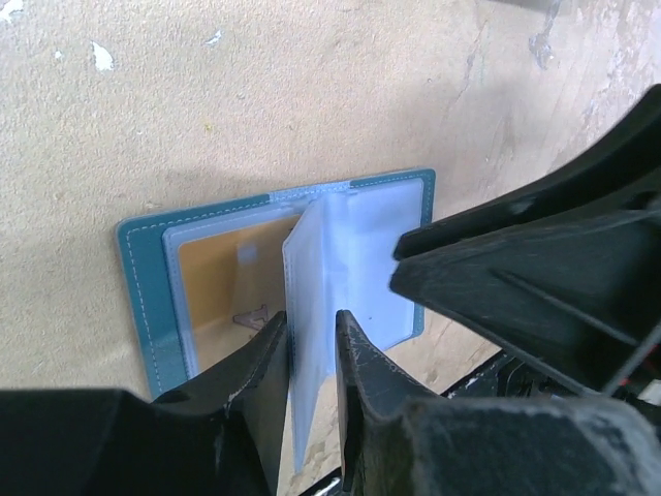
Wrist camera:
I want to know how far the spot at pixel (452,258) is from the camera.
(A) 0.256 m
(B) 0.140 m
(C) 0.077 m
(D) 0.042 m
(B)

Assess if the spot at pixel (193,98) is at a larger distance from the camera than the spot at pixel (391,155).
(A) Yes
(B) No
(B)

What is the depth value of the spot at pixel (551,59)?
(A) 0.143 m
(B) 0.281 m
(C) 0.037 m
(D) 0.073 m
(B)

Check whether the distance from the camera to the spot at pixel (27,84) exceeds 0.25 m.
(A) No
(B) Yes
(A)

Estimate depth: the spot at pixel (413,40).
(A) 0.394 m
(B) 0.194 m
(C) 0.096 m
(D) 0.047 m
(B)

